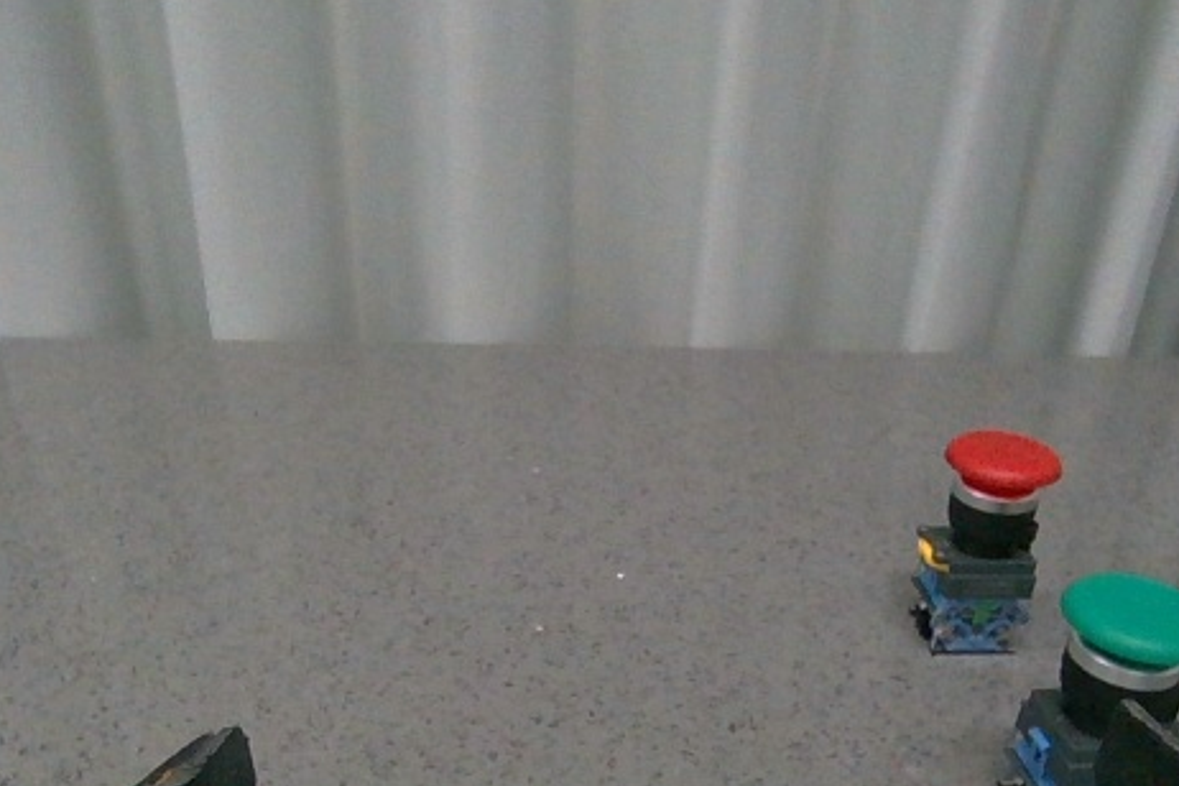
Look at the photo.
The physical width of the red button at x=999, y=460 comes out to 3.4 cm.
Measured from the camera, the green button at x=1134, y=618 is 26.8 cm away.
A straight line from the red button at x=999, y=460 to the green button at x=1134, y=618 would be 8.8 cm long.
